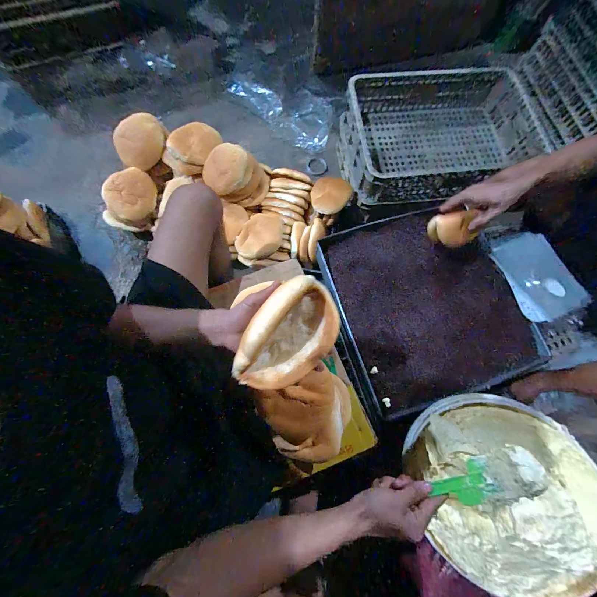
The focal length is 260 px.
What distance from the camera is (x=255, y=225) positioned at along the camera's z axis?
92.6cm

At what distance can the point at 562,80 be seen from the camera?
104.9 centimetres

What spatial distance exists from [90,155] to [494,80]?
1.665 meters

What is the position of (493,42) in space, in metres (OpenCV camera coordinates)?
(0.889, -1.164, 1.204)

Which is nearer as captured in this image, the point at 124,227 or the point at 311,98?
the point at 124,227

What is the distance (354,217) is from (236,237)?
1.599 feet

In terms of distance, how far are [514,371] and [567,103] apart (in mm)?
1165

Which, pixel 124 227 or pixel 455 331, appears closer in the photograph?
pixel 455 331

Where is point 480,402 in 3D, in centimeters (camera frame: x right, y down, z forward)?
(37.1, 21.1, 53.8)

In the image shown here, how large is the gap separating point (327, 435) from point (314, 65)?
1384 millimetres

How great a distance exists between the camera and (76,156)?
3.544ft

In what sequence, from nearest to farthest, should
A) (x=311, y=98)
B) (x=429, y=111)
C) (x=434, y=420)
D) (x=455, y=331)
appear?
(x=434, y=420)
(x=455, y=331)
(x=429, y=111)
(x=311, y=98)

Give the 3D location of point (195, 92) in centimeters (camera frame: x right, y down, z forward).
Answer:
(-54.3, -108.3, 139.1)

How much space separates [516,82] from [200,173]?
1.323 meters

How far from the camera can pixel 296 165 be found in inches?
50.82

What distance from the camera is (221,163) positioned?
2.981 ft

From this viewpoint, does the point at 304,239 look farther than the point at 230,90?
No

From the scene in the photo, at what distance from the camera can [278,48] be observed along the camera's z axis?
1.145 metres

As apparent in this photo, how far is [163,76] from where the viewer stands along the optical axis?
4.446ft

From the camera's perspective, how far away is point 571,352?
75.7 centimetres

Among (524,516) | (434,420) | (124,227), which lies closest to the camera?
(524,516)

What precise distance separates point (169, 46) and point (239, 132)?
1.789ft

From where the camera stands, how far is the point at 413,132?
1.106 metres
